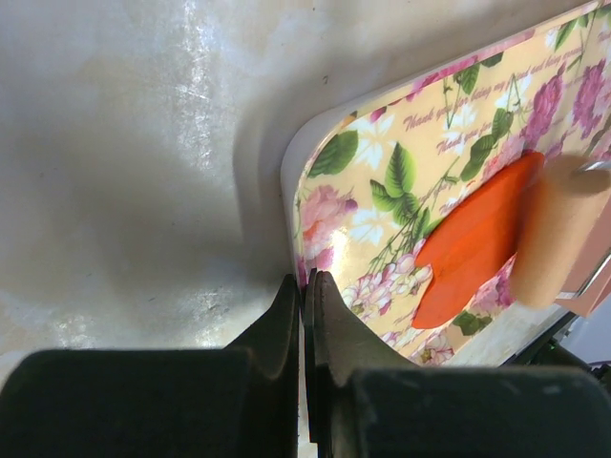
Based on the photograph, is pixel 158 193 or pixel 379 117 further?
pixel 379 117

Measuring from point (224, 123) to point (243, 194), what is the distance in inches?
0.88

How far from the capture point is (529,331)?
0.499m

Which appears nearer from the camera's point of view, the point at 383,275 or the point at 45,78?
the point at 45,78

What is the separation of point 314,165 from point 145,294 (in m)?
0.060

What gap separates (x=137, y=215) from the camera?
0.101 m

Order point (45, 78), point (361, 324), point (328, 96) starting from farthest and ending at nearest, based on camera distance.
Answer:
1. point (328, 96)
2. point (361, 324)
3. point (45, 78)

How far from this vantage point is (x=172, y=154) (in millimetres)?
98

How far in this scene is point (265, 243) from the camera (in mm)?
134

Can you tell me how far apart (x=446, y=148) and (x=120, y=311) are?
129 millimetres

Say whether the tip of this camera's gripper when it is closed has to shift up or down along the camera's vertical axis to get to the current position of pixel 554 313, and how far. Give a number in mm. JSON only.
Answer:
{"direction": "down", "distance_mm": 95}

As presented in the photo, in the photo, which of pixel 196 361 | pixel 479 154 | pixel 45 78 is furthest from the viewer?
pixel 479 154

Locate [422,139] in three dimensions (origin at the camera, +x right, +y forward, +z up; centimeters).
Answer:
(4.3, 15.0, 3.2)

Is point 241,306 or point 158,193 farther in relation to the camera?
point 241,306

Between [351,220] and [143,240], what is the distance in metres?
0.073

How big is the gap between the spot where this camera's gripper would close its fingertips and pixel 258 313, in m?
0.022

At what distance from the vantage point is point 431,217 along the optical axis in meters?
0.185

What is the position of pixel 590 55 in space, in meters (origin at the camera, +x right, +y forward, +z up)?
(0.140, 0.198, 0.085)

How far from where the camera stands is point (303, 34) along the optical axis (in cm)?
10.3

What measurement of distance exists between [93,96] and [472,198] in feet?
0.559

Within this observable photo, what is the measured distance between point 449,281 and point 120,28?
0.676ft

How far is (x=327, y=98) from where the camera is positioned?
0.119 meters

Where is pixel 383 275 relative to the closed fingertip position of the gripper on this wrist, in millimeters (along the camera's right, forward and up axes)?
(33, 36, -1)

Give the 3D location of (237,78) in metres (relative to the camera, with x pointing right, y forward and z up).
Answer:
(-0.016, 0.099, 0.036)

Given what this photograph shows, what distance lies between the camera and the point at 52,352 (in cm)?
3.5

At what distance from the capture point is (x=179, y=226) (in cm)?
11.0

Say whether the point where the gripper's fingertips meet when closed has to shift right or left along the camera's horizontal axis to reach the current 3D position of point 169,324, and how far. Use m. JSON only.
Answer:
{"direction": "left", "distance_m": 0.043}
